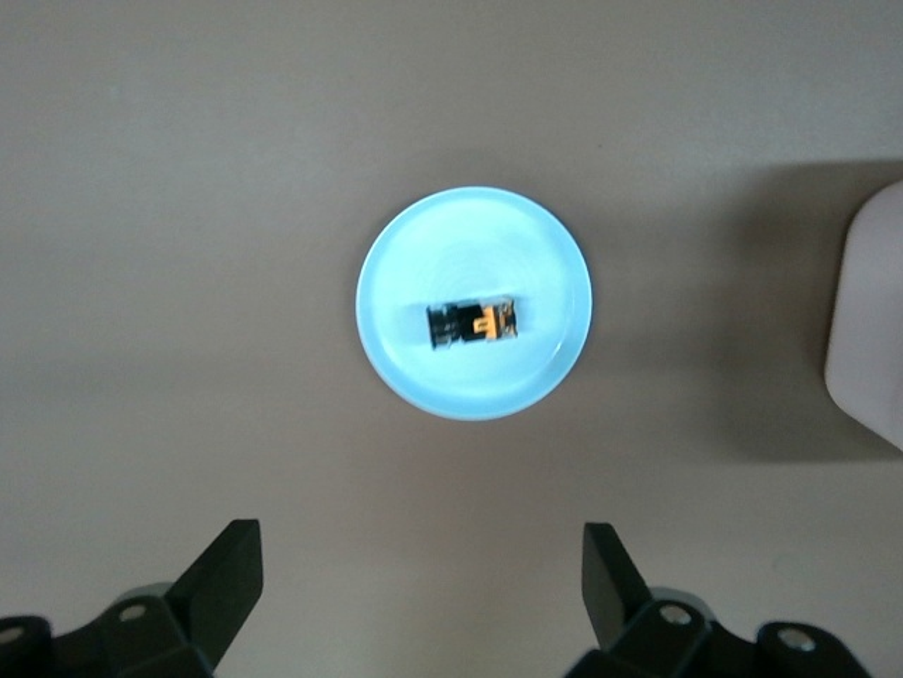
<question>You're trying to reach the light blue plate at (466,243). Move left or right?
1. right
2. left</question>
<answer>1. right</answer>
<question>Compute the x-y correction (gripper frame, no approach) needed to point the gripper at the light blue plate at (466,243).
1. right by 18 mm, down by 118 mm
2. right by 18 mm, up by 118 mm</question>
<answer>2. right by 18 mm, up by 118 mm</answer>
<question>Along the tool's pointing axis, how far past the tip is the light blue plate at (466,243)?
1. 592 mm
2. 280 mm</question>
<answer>2. 280 mm</answer>
